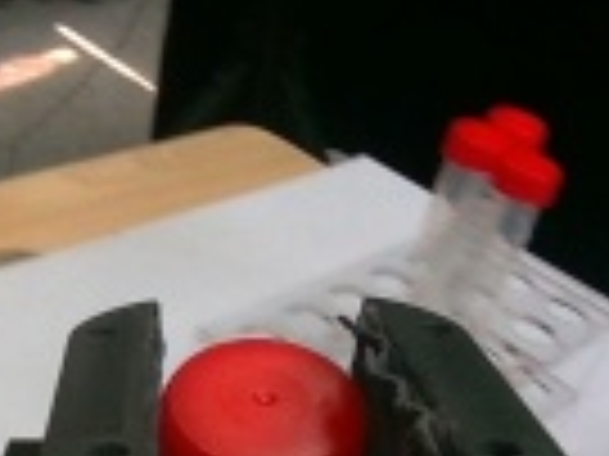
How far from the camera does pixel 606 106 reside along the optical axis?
44.14 inches

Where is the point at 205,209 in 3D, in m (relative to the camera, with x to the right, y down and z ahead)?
(-0.055, -0.009, 0.534)

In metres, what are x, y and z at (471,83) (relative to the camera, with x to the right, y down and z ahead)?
(0.200, -0.174, 1.287)

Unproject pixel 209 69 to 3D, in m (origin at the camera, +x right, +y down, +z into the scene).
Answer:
(-0.157, -0.249, 1.604)

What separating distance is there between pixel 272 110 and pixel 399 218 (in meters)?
1.040

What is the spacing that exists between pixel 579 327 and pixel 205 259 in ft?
0.625

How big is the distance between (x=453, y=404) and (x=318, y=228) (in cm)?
47.2

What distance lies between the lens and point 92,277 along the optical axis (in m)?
0.459

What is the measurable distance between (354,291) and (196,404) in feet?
0.955

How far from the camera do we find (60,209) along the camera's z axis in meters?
0.541

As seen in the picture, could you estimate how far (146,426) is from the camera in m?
0.071

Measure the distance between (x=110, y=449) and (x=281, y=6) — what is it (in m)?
1.480

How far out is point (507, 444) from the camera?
68 mm

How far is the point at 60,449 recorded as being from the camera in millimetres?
67

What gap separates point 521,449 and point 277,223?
47.3cm

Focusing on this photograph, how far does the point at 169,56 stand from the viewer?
161.0cm

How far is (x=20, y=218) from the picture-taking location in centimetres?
52.5

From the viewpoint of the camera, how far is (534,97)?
3.945 ft
